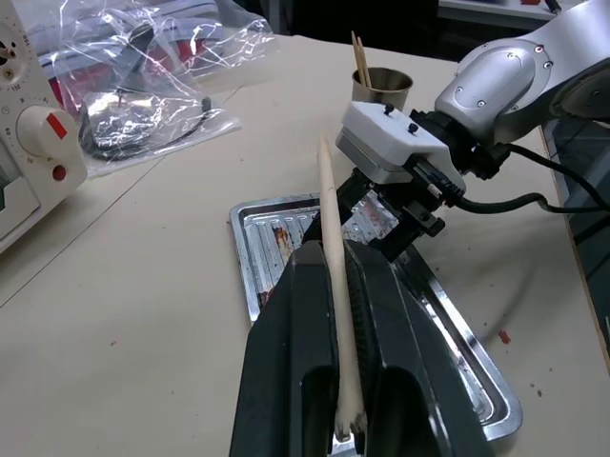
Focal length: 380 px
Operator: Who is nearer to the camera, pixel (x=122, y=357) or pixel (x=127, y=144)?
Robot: Pixel (x=122, y=357).
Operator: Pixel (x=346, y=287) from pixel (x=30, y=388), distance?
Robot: ~0.228 m.
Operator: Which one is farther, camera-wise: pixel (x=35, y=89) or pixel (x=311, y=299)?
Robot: Pixel (x=35, y=89).
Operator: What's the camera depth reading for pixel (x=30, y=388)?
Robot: ~0.214 m.
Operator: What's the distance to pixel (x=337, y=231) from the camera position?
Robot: ~0.100 m.
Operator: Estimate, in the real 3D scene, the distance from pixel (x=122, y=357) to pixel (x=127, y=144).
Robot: ~0.255 m.
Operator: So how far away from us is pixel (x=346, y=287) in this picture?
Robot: ~0.082 m.
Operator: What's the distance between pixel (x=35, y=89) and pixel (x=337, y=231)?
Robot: ~0.278 m.
